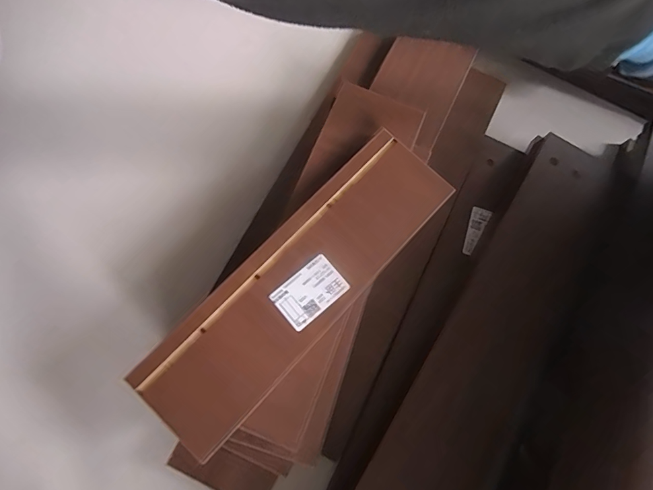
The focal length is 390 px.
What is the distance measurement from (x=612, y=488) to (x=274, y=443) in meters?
0.307

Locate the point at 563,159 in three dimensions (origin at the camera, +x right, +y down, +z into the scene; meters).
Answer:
(0.270, -0.097, 0.450)

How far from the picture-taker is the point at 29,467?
399 mm

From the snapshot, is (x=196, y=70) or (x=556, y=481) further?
(x=196, y=70)

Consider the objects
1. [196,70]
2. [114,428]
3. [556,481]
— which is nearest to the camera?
[556,481]

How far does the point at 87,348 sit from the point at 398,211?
1.172 feet

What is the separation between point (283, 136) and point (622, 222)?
387 millimetres

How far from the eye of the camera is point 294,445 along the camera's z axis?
332mm

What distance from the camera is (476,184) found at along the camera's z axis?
0.476 meters

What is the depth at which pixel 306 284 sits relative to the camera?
0.345m

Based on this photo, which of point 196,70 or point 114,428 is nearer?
point 114,428

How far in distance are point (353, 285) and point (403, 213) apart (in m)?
0.081

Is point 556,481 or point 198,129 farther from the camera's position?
point 198,129

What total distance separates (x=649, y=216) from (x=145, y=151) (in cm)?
55.5

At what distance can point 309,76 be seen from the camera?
1.554 ft

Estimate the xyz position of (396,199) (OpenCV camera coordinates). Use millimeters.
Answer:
(65, -42, 367)

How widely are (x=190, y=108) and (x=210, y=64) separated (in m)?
0.056

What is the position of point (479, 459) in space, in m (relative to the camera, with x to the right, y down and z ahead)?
(0.154, 0.215, 0.396)

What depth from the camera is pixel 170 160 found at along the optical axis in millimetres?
475

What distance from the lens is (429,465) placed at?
0.398 metres

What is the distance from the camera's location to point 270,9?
23.6 cm

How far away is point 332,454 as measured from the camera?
1.318ft

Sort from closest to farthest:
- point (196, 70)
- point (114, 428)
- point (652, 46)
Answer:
1. point (652, 46)
2. point (114, 428)
3. point (196, 70)
